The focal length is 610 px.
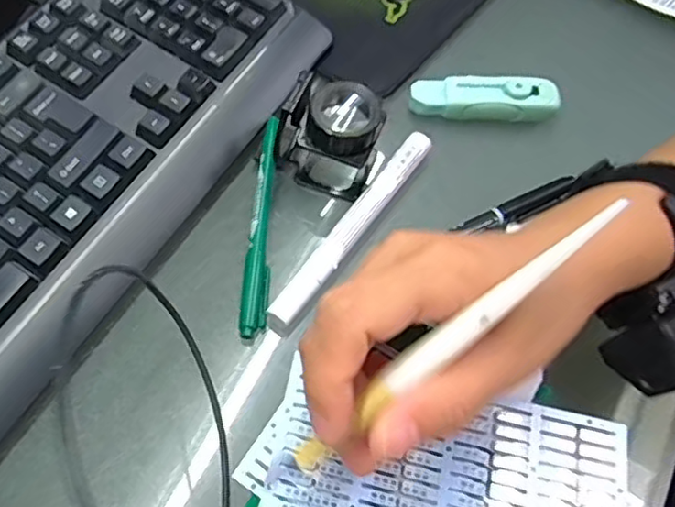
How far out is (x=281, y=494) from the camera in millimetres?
245

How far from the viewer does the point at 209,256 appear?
34.4 cm

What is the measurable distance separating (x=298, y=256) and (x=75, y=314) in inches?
4.93

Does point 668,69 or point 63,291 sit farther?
point 668,69

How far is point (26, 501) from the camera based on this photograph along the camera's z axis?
270 mm

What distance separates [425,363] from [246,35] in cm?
26.4

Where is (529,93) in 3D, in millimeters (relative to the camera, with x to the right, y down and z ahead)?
(111, -95, 391)

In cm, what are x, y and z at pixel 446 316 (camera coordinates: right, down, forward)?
(3.4, 2.1, 20.7)

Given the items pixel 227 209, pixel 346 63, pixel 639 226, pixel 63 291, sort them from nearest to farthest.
pixel 639 226, pixel 63 291, pixel 227 209, pixel 346 63

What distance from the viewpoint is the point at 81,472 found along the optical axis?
0.28 meters

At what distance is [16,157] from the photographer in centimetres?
32.0

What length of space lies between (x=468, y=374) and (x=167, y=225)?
20.1 centimetres

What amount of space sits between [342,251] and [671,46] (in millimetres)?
278

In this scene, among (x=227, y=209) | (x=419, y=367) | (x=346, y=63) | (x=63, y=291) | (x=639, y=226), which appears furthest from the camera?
(x=346, y=63)

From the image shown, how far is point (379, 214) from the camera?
351 mm

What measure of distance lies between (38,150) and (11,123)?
0.080ft

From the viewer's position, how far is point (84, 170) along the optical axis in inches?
12.82

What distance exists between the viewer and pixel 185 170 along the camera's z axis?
34.7 cm

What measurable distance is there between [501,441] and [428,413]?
0.256 ft

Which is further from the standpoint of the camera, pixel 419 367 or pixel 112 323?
pixel 112 323

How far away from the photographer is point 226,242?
0.35m

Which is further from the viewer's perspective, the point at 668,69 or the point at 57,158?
the point at 668,69

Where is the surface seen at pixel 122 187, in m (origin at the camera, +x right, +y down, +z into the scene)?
(-0.120, -0.036, 0.329)
